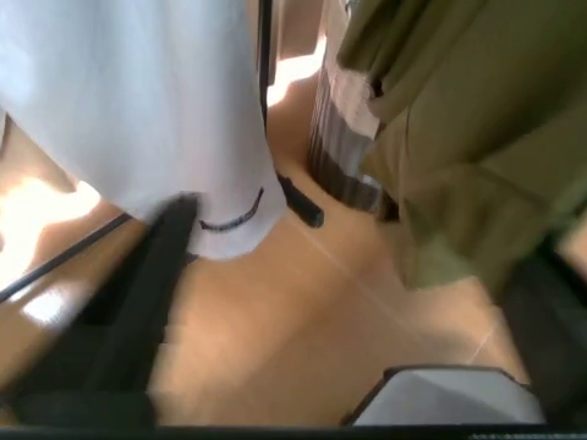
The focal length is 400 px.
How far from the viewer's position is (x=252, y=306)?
771mm

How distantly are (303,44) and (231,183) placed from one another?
2.426 ft

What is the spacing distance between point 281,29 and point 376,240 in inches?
21.51

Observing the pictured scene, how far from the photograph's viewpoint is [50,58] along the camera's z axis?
305mm

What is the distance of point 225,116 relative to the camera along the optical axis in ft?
1.166

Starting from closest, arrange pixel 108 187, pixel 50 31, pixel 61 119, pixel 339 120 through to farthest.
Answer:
pixel 50 31 < pixel 61 119 < pixel 108 187 < pixel 339 120

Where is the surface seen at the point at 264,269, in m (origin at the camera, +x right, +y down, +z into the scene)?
(-0.058, 0.099, 0.809)

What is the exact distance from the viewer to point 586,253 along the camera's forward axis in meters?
0.916

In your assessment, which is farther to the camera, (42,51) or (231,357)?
(231,357)

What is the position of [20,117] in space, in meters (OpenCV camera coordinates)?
(-0.247, -0.092, 0.361)

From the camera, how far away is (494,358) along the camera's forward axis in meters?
0.768

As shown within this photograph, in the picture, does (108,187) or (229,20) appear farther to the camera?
(108,187)

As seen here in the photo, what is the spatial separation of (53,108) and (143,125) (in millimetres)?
74

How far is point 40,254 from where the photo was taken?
0.777 meters

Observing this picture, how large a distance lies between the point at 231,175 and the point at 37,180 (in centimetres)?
53.5

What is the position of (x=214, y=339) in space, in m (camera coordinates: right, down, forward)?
(-0.145, 0.219, 0.735)

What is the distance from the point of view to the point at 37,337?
2.319 ft

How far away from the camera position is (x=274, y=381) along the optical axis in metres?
0.709

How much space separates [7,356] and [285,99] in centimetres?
81.1

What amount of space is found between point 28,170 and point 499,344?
953mm

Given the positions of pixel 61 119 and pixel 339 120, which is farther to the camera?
pixel 339 120

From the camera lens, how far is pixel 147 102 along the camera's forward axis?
1.145ft

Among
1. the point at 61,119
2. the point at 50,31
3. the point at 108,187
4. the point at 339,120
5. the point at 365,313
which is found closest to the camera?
the point at 50,31
